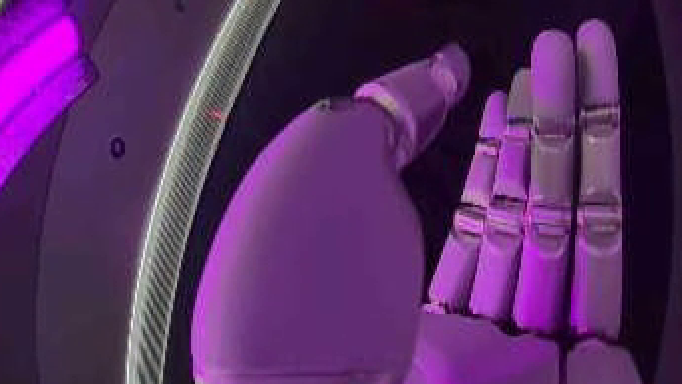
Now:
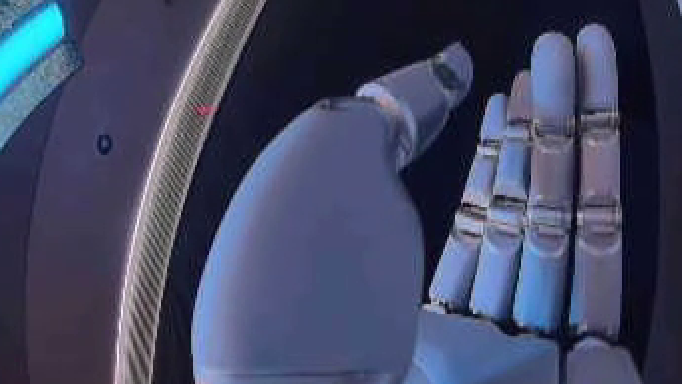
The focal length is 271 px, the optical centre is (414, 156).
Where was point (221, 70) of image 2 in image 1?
[233, 74]
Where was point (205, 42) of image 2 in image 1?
[218, 46]
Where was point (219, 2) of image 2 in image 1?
[231, 6]
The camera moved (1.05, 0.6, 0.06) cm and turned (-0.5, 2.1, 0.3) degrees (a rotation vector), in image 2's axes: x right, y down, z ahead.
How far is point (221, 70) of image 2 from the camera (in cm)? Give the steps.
Same point in image 1: (233, 74)
Lens distortion: too large to triangulate
Depth by eye ~ 132.1 cm
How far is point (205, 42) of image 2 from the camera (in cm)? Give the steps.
Same point in image 1: (218, 46)
Lens distortion: too large to triangulate
Depth by eye ~ 121.7 cm
